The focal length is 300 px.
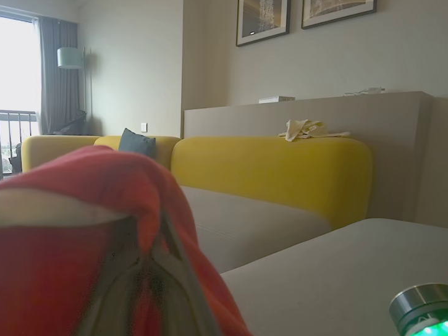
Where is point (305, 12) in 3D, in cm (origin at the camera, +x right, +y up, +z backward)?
(48.0, 94.1, -200.3)

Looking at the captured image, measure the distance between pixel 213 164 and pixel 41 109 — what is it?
2393 millimetres

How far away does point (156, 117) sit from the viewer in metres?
2.54

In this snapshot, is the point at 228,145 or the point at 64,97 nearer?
the point at 228,145

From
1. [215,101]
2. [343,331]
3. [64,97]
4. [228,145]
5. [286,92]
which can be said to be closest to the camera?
[343,331]

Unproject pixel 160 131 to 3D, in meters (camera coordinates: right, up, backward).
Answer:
(-0.532, 0.307, -2.527)

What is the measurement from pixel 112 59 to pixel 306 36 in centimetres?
181.4

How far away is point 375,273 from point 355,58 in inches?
57.42

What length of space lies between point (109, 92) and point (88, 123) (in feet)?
1.75

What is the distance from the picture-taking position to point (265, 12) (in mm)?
2169

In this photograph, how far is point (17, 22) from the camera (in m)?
2.88

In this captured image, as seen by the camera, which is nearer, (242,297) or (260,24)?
(242,297)

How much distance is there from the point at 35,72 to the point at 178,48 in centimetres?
180.8

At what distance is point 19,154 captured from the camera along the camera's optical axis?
8.811 feet

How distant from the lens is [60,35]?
3102 millimetres

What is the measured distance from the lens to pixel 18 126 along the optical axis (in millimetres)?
2941

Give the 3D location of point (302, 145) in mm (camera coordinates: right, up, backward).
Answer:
(339, 101, -1485)

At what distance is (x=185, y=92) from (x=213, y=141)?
72.5 cm

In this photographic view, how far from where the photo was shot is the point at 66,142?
8.144ft

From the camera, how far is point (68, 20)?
3141 mm

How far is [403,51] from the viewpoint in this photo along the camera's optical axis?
1.73m

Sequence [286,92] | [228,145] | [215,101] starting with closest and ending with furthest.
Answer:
[228,145] → [286,92] → [215,101]

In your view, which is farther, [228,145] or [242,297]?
[228,145]
